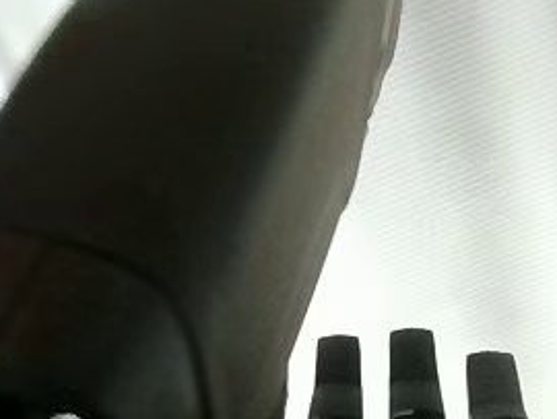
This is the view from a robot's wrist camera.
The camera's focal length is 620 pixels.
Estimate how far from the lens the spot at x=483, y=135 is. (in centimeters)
37.1 centimeters
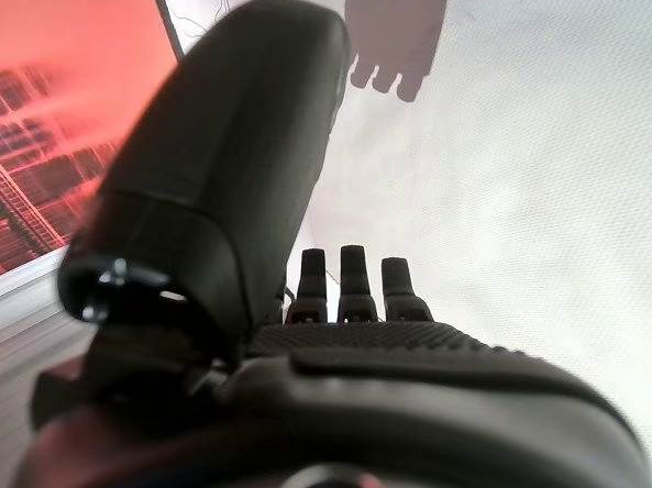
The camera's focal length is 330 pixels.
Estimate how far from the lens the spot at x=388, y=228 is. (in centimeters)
48.5 centimeters
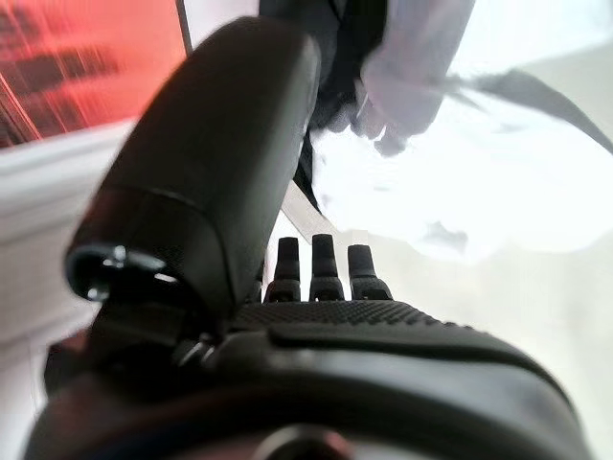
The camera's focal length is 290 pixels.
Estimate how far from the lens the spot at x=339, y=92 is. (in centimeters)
31.8 centimeters
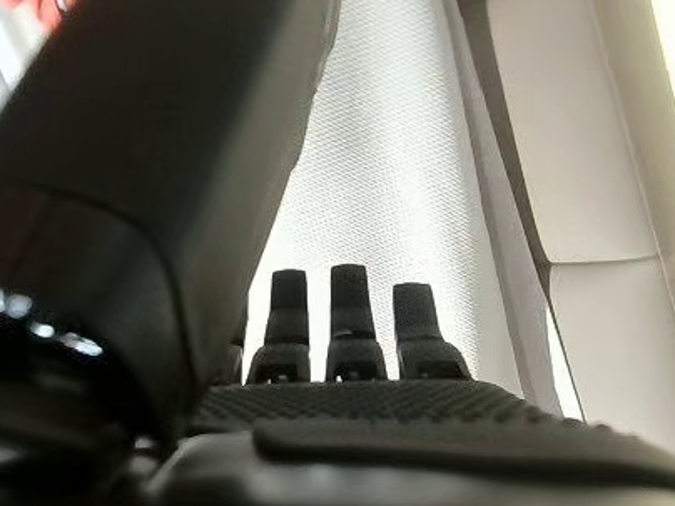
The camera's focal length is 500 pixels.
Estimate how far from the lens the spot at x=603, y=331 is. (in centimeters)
48.3 centimeters
